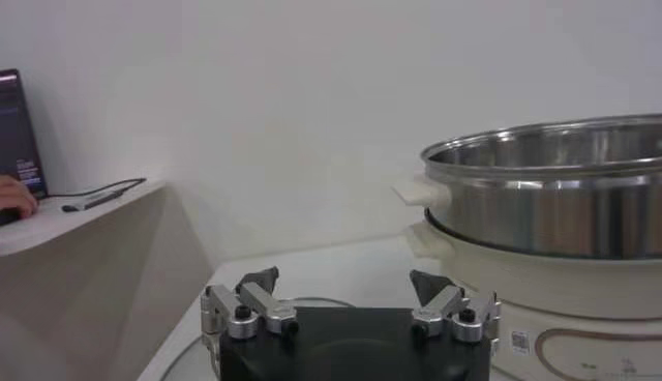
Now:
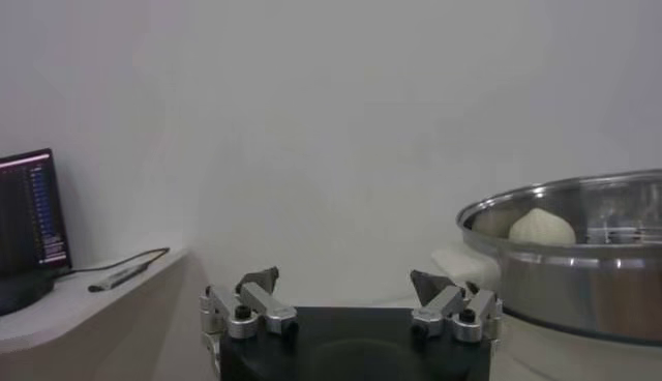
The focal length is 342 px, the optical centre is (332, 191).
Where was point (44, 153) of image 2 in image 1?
[11, 74]
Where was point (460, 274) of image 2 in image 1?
[416, 199]
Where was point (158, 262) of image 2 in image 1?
[134, 190]
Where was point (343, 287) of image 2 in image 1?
[318, 226]
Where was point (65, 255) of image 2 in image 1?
[40, 180]
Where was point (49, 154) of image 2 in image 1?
[16, 75]
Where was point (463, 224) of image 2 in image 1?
[428, 158]
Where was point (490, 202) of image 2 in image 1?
[457, 143]
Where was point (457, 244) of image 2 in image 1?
[418, 176]
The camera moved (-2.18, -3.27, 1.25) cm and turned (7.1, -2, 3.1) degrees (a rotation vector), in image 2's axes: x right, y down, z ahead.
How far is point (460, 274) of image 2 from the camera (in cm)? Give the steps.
In image 1: (416, 199)
Lens distortion: small
Without the rotation = (416, 199) rotated by (-7.1, 2, -3.1) degrees = (431, 237)
Disparity in y = 237 - 274 = -37 px
Pixels from centre = 237 - 191 = 46 px
Depth = (focal length * move down - pixels from centre * move ahead) / disparity = (342 * (-3.27) - 46 * 1.25) / (-37) = (-1118.34 - 57.5) / (-37) = -1175.84 / (-37) = 31.8 cm
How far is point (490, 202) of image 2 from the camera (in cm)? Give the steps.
In image 1: (457, 143)
Lens distortion: small
Without the rotation = (457, 143) rotated by (-7.1, 2, -3.1) degrees = (468, 178)
Disparity in y = 178 - 202 = -24 px
Pixels from centre = 178 - 191 = -13 px
Depth = (focal length * move down - pixels from centre * move ahead) / disparity = (342 * (-3.27) - (-13) * 1.25) / (-24) = (-1118.34 - (-16.25)) / (-24) = -1102.09 / (-24) = 45.9 cm
